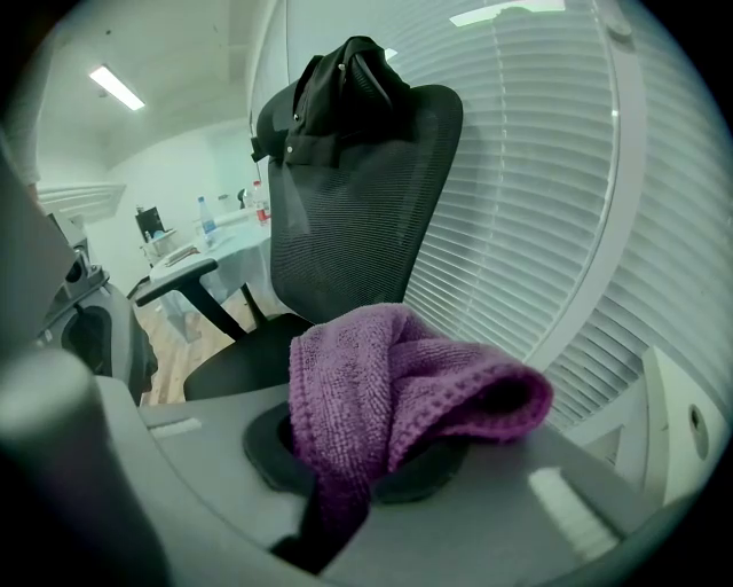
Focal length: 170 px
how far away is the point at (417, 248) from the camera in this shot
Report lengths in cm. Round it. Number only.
25
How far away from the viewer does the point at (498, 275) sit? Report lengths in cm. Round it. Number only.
26
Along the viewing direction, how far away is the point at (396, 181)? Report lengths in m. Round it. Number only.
0.25
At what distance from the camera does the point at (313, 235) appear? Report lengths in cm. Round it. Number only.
39
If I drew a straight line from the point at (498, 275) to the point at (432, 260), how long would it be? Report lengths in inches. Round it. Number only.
6
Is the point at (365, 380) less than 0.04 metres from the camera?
no
